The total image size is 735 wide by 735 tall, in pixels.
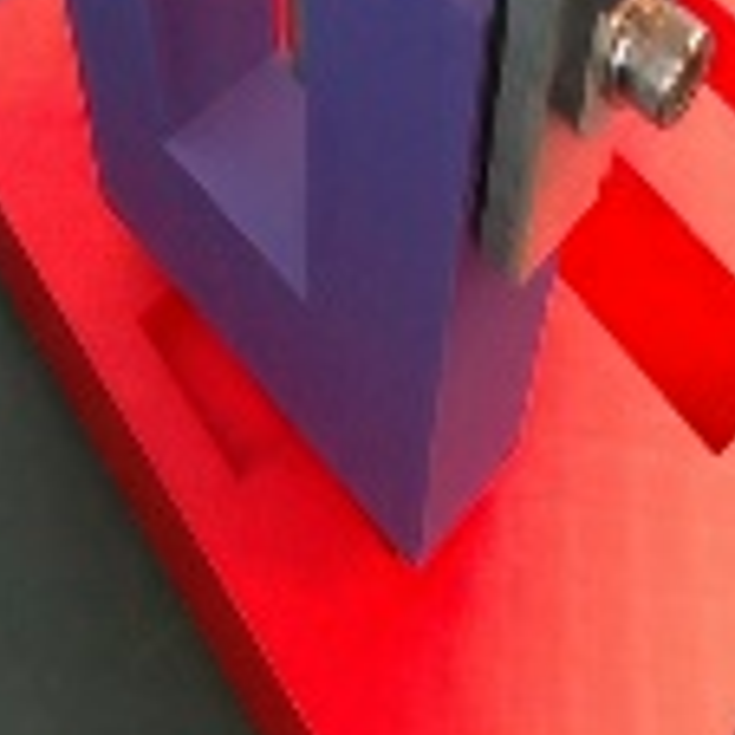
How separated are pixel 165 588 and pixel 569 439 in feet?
0.355

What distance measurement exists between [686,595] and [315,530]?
7.7cm

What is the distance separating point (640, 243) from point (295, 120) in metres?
0.112

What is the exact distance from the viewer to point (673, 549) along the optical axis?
0.215 m

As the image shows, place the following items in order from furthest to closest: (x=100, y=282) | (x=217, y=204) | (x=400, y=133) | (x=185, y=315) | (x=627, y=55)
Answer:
1. (x=185, y=315)
2. (x=100, y=282)
3. (x=217, y=204)
4. (x=400, y=133)
5. (x=627, y=55)

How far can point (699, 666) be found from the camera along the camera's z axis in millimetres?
204

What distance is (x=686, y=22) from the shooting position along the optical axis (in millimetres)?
111

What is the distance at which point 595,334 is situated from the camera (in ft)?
0.779

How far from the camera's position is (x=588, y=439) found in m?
0.226

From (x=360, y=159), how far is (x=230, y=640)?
0.110 m

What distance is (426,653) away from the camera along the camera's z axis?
20.3cm

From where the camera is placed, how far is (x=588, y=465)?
0.730 ft

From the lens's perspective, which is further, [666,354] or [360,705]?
[666,354]

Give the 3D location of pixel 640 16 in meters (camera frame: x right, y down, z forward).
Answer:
(0.030, -0.029, 0.112)

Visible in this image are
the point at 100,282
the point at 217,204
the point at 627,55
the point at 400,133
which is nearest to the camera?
the point at 627,55

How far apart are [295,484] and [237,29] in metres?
0.072

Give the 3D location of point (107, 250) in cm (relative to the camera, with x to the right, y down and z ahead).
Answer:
(-6.2, -2.1, 24.3)

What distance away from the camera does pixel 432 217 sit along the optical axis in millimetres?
137

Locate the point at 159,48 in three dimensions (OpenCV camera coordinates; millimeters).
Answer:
(-38, -43, 183)

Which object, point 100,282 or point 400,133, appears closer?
point 400,133

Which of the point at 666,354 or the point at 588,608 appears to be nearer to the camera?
the point at 588,608

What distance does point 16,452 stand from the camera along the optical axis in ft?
0.919

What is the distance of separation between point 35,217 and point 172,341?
49mm
